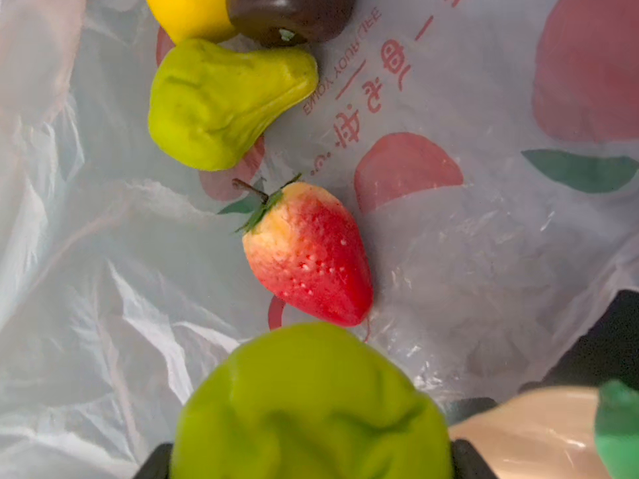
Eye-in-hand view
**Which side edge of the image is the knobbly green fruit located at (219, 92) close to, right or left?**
Left

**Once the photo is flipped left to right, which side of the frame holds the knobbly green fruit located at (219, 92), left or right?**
Right

